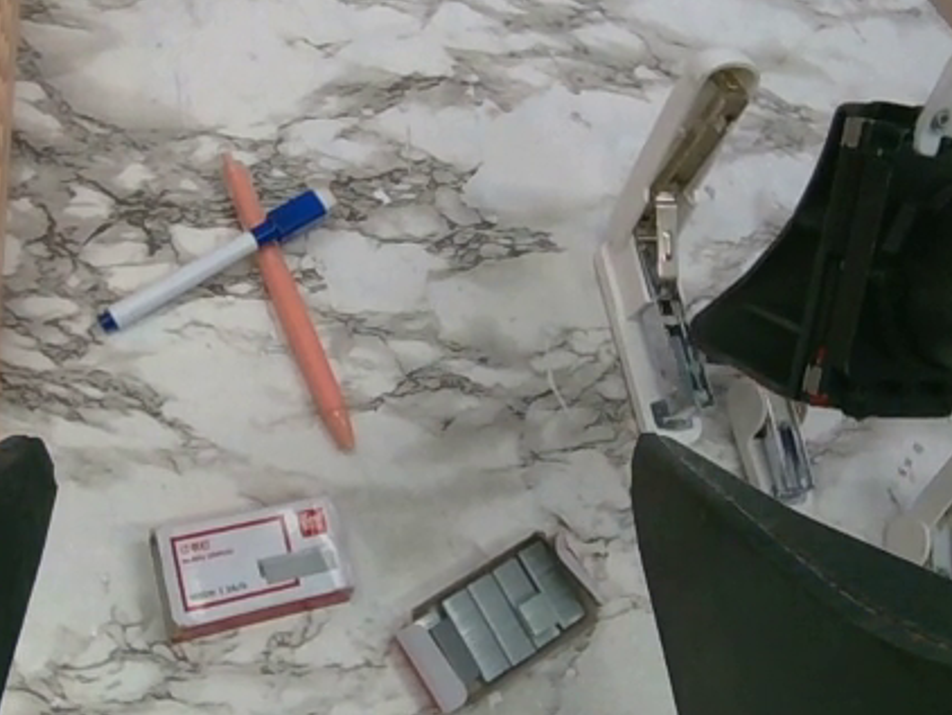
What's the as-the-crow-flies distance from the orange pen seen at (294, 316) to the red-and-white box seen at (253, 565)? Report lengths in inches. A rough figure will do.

4 inches.

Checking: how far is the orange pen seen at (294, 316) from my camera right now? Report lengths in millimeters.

406 millimeters.

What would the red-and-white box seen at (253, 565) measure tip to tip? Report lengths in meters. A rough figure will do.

0.07 meters.

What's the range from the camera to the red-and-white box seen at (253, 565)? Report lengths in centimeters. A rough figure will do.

35 centimeters.

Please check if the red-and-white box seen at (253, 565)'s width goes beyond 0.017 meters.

Yes.

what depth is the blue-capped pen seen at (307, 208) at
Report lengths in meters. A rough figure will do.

0.41 meters.

